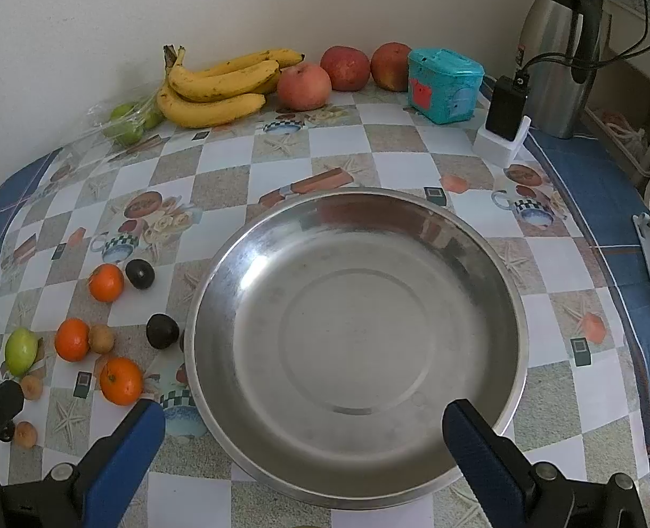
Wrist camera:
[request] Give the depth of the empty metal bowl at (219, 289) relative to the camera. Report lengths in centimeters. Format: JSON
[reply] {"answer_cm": 23.6}
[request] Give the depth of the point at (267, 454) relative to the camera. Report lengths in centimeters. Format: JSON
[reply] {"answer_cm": 17.2}
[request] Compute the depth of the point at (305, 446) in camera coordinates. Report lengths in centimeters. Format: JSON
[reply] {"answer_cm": 19.0}
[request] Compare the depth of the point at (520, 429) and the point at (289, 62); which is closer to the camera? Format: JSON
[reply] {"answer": "point at (520, 429)"}
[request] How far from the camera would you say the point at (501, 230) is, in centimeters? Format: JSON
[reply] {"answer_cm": 28.1}
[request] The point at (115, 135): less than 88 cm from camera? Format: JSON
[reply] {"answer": true}
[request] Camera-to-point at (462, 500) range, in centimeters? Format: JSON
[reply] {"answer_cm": 15.8}
